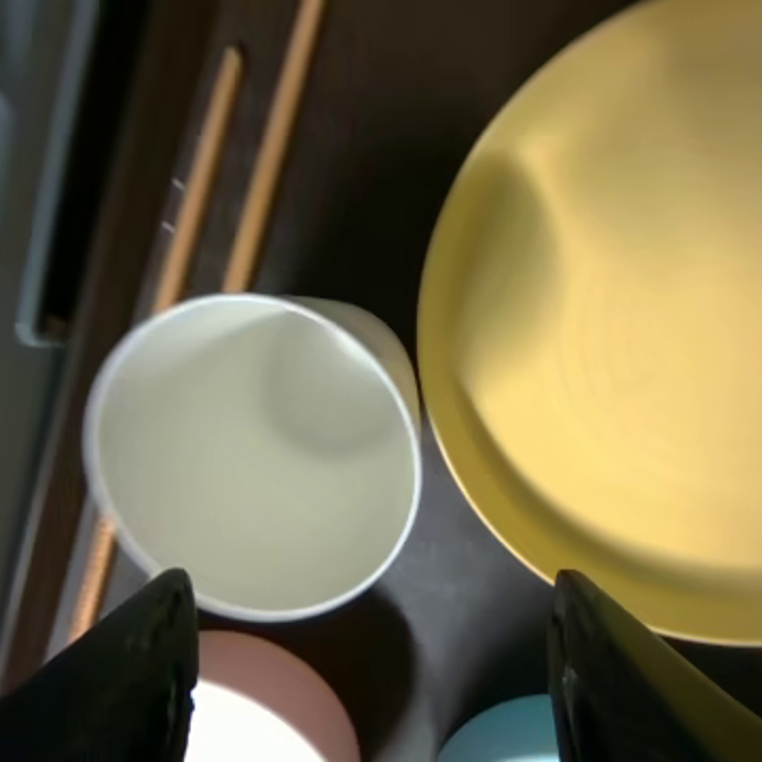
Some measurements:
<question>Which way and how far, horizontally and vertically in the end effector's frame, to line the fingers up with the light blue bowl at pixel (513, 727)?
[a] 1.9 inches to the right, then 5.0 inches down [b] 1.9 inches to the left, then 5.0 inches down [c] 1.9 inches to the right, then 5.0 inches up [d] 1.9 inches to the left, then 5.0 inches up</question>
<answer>a</answer>
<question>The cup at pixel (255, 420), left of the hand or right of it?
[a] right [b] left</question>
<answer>b</answer>
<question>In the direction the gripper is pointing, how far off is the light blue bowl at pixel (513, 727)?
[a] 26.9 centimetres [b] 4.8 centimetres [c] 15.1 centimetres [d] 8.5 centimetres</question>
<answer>d</answer>
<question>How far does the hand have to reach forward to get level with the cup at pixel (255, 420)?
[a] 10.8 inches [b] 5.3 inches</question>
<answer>b</answer>
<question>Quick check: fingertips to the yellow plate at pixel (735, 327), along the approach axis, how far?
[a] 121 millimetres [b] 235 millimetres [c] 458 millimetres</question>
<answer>a</answer>
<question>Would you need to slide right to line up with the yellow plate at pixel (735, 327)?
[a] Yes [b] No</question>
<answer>a</answer>
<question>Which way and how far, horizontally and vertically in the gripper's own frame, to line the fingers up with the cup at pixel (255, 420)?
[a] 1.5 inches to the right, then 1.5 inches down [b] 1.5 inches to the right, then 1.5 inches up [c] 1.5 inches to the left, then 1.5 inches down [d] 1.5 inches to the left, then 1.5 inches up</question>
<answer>c</answer>
